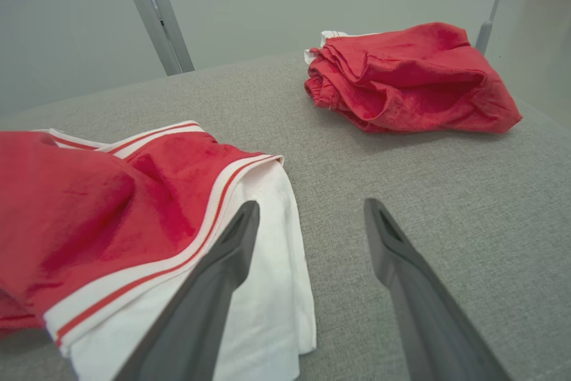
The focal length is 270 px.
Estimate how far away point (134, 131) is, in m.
0.26
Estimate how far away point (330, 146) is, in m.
0.23
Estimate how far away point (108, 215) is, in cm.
13.3
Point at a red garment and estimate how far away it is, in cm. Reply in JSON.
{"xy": [407, 80], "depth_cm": 20.2}
